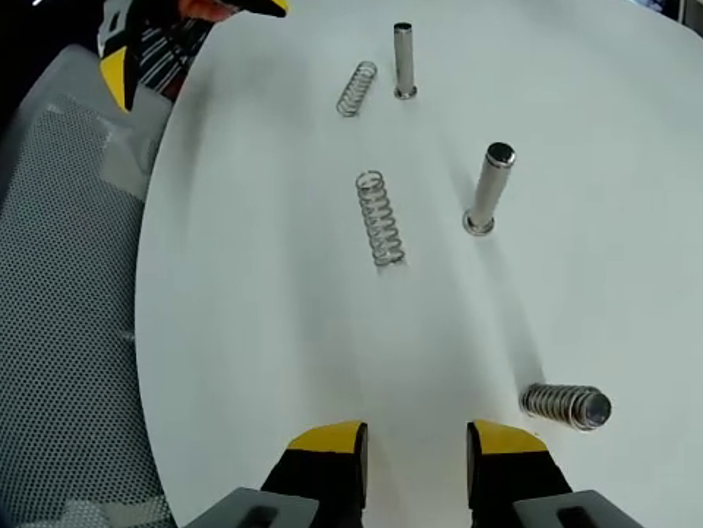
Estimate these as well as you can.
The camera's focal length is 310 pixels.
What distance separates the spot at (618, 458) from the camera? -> The depth is 90 millimetres.
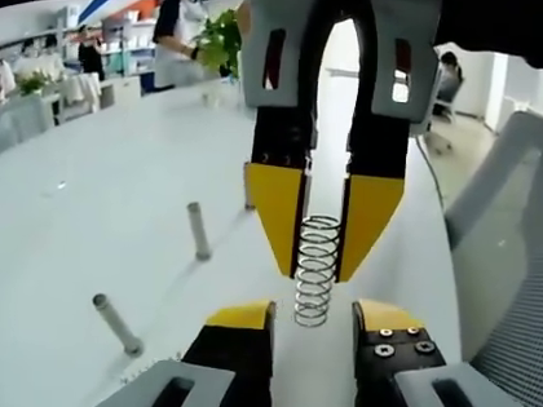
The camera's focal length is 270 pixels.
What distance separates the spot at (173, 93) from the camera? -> The depth is 1188 millimetres.
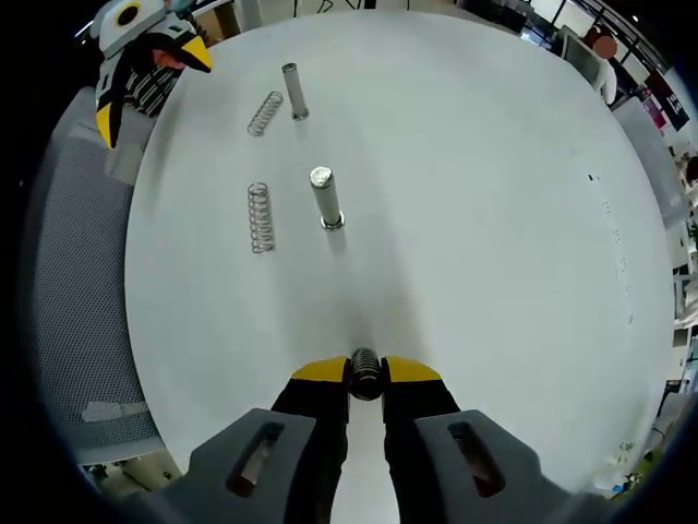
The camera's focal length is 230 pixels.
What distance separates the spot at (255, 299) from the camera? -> The depth is 146 millimetres.
